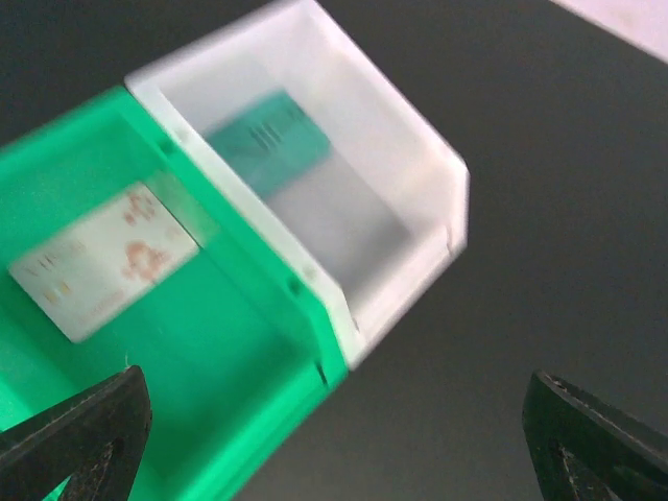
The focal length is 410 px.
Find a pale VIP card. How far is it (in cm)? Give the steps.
Position in the image: (85, 276)
Edge pixels: (76, 221), (134, 300)
Size in pixels = √((134 − 76)² + (300 − 221)²) = 98 px
Actual size ≈ 5.8 cm
Depth = focal length × actual size / size in pixels = 410 × 5.8 / 98 = 24.3 cm
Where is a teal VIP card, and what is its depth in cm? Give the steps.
Position in the image: (272, 143)
Edge pixels: (245, 109), (295, 178)
Size in pixels = √((295 − 245)² + (178 − 109)²) = 85 px
Actual size ≈ 5.8 cm
Depth = focal length × actual size / size in pixels = 410 × 5.8 / 85 = 28.0 cm
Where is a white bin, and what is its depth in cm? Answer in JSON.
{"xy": [367, 224], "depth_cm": 29.5}
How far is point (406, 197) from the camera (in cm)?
27.8
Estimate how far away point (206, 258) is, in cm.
25.6
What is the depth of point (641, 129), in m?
0.419
